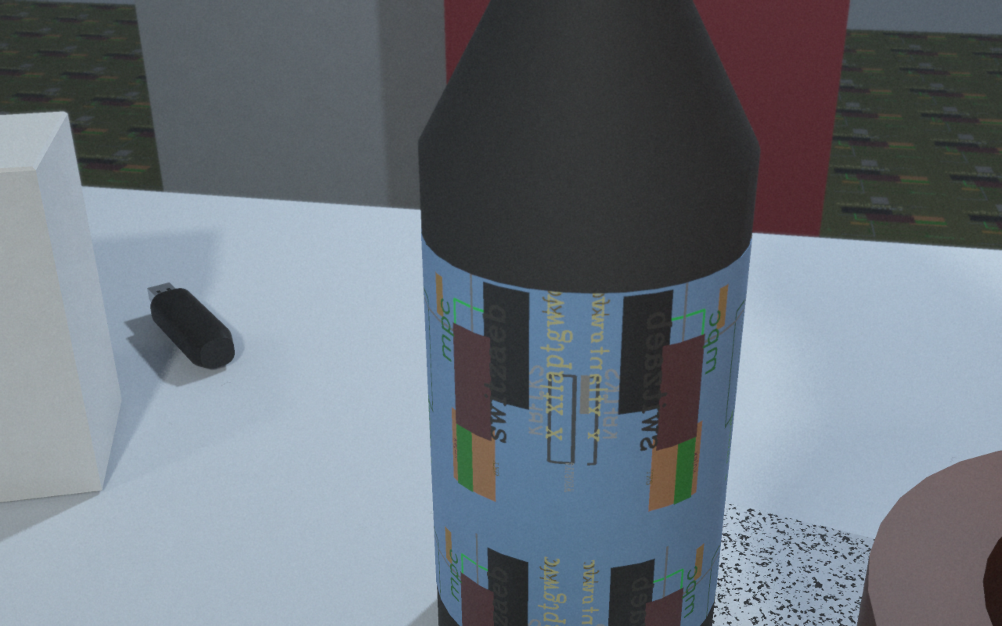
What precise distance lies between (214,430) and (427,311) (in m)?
0.140

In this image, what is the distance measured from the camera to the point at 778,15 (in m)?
1.693

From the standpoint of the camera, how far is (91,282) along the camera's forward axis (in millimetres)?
302

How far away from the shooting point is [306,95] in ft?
7.433

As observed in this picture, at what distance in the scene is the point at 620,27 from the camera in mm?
169

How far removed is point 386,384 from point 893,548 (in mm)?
183

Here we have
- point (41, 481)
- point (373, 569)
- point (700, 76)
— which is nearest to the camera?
point (700, 76)

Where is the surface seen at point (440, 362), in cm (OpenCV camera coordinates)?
(-1.1, 0.9, 19.8)

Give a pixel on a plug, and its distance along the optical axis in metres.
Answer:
(191, 326), 0.349 metres

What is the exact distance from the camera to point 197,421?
322 mm

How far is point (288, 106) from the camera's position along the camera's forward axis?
2285 millimetres

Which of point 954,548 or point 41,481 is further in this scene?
point 41,481

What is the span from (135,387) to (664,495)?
0.203 m

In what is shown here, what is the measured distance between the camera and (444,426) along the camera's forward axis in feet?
0.669

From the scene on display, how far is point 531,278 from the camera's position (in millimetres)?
176

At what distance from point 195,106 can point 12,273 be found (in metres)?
2.181

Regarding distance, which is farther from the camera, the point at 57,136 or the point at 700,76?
the point at 57,136

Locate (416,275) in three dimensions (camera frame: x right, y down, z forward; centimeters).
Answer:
(-3.2, -1.4, 41.3)
